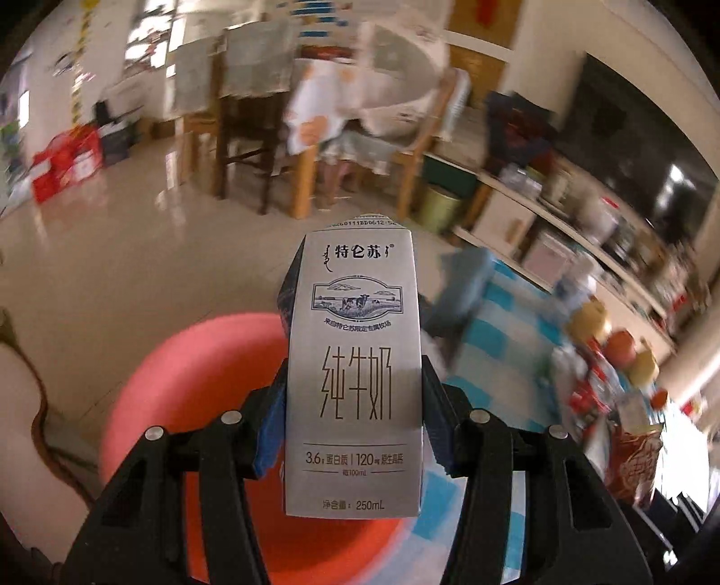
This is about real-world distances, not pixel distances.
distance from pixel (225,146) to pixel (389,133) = 80.8 cm
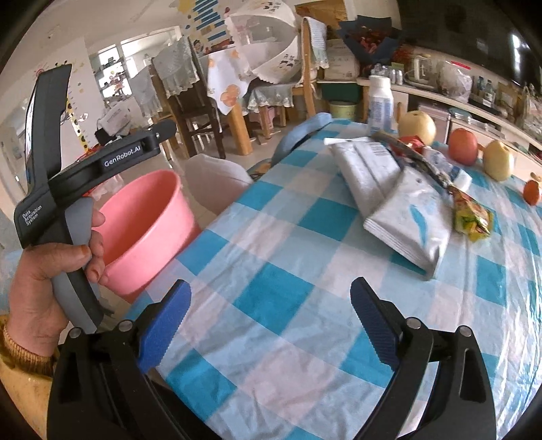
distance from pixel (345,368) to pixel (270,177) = 27.3 cm
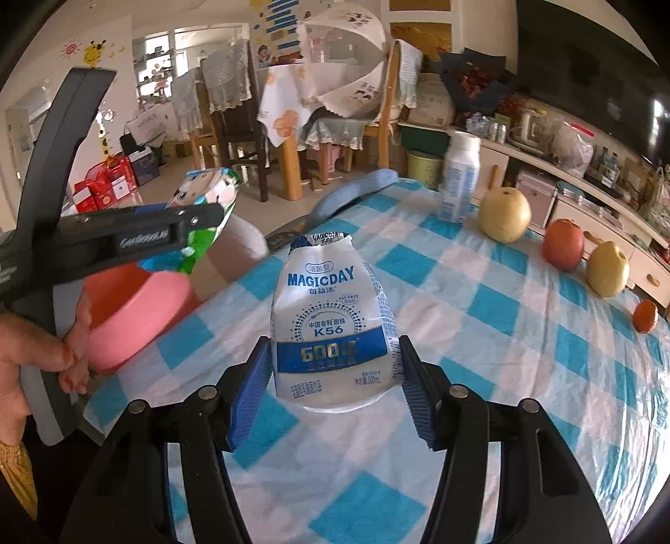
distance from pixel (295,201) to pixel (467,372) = 135.4 cm
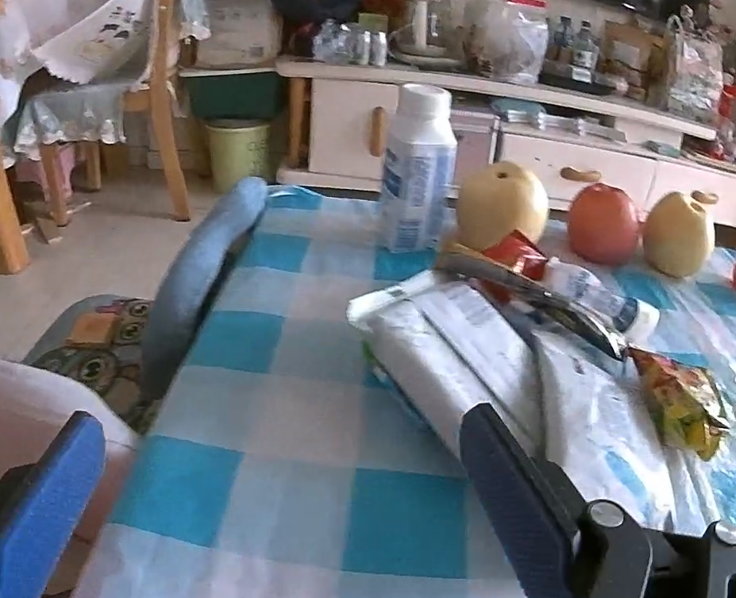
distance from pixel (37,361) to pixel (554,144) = 137.0 cm
